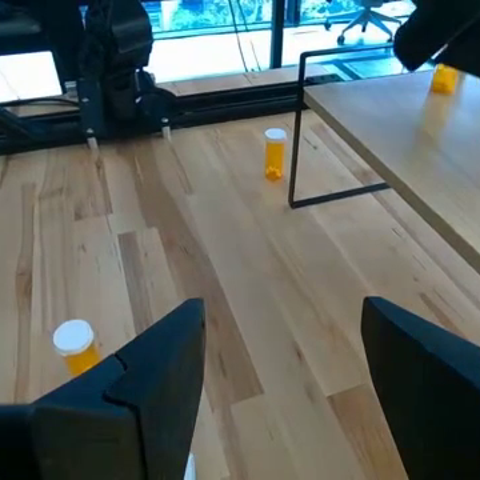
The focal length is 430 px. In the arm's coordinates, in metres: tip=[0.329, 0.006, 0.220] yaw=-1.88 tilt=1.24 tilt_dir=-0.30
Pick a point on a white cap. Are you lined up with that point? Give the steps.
White cap: at (74, 334)
Where the gripper would land if lowered vertically: below the picture
Error right in the picture ≈ -0.137 m
Error up in the picture ≈ 0.119 m
Picture right, in the arm's axes = (cos(yaw), sin(yaw)) = (cos(-1.88), sin(-1.88)) = (-0.304, -0.953)
Picture up, in the arm's axes = (-sin(yaw), cos(yaw)) = (0.953, -0.304)
Move = error right × picture right + error up × picture up = -0.137 × (-0.304, -0.953) + 0.119 × (0.953, -0.304) = (0.155, 0.094) m
Target = tip + move = (0.329, 0.006) + (0.155, 0.094) = (0.484, 0.100) m
Distance to move = √(0.155² + 0.094²) = 0.181 m
Lined up (within 0.02 m)? 0.181 ≥ 0.02, so no
